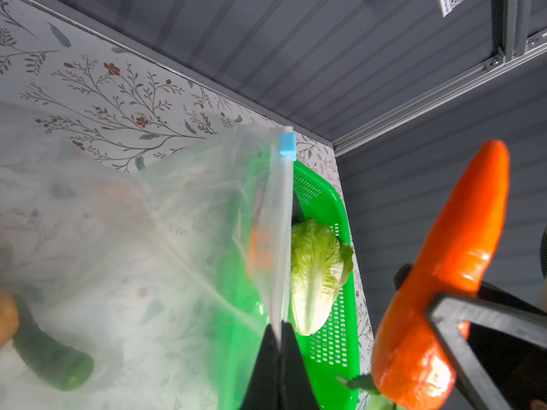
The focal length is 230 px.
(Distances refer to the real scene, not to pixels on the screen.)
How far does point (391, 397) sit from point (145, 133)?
38.5 cm

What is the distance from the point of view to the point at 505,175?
0.374 feet

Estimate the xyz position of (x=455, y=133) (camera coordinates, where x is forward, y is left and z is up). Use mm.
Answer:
(576, -464, 171)

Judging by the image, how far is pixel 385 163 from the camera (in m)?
0.694

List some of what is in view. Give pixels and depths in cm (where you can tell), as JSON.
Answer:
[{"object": "dark curved vegetable", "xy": [51, 358], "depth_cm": 20.0}, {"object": "zip-top bag", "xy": [145, 231]}, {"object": "zipper", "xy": [280, 231]}]

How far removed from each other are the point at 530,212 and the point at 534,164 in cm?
9.6

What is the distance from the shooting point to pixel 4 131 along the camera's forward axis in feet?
0.789

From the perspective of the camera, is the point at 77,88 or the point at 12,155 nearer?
the point at 12,155

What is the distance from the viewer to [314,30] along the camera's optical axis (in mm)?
410

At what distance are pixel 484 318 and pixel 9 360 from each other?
334 millimetres

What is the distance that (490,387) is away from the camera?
0.353ft

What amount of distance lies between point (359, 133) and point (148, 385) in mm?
749

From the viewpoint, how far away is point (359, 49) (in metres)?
0.456

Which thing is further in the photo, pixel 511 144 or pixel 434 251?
pixel 511 144

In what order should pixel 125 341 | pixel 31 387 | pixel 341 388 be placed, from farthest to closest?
pixel 341 388
pixel 125 341
pixel 31 387

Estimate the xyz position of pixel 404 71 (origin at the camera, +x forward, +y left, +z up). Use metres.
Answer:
(0.526, -0.304, 0.289)

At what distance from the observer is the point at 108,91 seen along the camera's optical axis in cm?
31.9

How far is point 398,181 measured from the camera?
664 mm
